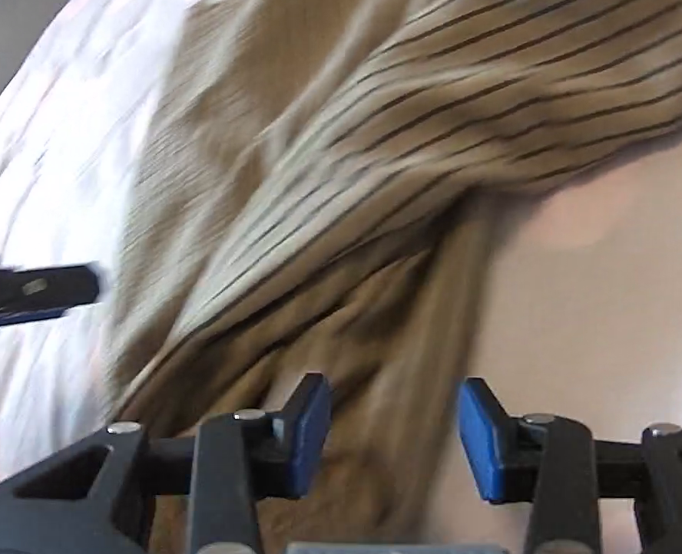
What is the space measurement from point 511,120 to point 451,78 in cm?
3.2

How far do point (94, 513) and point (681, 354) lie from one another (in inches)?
8.52

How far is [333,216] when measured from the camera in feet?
0.755

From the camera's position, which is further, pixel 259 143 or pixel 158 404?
pixel 259 143

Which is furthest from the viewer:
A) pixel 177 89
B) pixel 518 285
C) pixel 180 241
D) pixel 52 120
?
pixel 52 120

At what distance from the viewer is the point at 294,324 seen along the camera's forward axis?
23.4 cm

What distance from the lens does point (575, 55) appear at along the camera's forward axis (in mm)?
229

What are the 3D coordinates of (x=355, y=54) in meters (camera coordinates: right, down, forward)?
(0.007, -0.130, 0.322)

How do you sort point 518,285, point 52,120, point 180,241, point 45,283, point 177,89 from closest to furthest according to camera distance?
point 45,283 → point 518,285 → point 180,241 → point 177,89 → point 52,120

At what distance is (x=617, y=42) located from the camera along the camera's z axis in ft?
0.723

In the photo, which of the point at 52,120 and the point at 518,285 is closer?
the point at 518,285

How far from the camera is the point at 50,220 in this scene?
460mm

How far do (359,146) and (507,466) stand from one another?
178 mm

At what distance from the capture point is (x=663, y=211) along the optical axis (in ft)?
0.745

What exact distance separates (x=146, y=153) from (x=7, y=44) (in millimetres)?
1225

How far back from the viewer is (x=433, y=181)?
0.228 meters

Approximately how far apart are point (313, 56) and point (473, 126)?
160 millimetres

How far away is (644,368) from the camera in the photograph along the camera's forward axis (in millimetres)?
208

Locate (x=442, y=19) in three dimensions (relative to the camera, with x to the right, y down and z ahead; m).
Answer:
(0.046, -0.120, 0.249)

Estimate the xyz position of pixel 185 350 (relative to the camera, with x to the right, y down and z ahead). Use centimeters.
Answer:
(-6.3, 3.0, 22.6)

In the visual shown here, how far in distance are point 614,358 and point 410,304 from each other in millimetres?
89

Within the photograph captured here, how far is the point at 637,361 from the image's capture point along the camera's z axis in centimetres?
21.1

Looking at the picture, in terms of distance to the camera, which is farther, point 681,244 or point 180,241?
point 180,241
